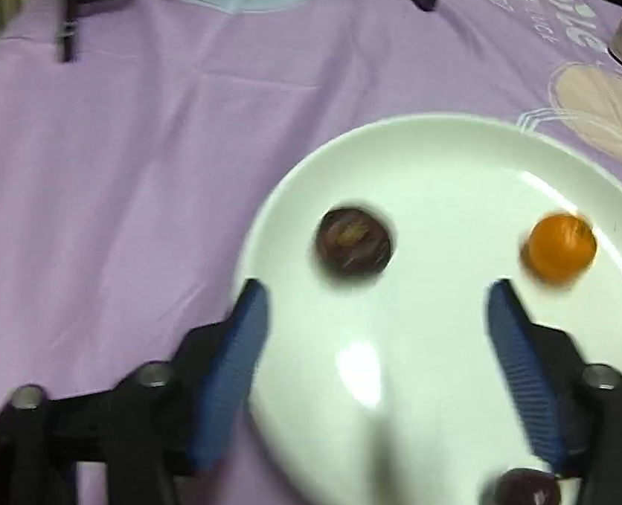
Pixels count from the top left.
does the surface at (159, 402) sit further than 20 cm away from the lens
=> No
